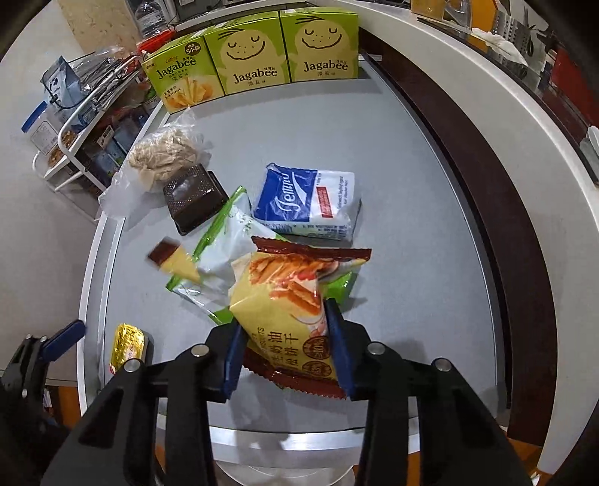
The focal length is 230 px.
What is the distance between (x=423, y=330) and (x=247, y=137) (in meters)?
0.251

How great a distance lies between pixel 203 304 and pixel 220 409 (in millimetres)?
79

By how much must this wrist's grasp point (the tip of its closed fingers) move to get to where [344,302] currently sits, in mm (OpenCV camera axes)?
(37, -3, 20)

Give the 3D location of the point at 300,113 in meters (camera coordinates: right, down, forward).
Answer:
(0.014, -0.166, 0.239)

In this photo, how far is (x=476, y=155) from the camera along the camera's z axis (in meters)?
0.118

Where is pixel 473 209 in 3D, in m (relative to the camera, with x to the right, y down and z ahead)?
(0.165, -0.038, 0.154)

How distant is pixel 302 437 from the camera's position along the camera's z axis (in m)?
0.115

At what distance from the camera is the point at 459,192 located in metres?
0.166

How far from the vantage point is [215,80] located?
0.258 metres

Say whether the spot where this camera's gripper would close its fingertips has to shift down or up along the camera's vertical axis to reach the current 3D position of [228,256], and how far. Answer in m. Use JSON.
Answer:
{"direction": "up", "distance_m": 0.034}

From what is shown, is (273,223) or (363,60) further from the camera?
(363,60)

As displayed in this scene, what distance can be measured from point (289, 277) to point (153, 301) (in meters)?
0.144

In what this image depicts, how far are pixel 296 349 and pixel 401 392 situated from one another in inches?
2.06

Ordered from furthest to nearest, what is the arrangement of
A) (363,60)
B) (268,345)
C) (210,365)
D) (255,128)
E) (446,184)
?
1. (363,60)
2. (255,128)
3. (446,184)
4. (268,345)
5. (210,365)

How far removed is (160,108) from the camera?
287mm

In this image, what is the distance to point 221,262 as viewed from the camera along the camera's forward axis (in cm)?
14.1

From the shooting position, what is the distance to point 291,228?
150 mm

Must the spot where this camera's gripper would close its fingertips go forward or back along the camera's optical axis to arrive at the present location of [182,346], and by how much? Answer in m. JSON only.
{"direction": "forward", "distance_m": 0.023}

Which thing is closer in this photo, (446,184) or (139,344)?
(139,344)

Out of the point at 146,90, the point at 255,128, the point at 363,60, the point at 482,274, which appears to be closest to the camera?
the point at 482,274

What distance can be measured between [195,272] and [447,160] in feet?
0.801

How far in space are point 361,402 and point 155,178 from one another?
246mm

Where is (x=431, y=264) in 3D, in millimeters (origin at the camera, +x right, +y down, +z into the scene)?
(107, 9, 149)

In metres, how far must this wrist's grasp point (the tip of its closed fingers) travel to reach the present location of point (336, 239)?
0.061

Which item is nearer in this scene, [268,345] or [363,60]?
[268,345]

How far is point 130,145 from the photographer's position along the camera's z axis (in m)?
0.588

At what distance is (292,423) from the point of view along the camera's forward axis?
12.1 centimetres
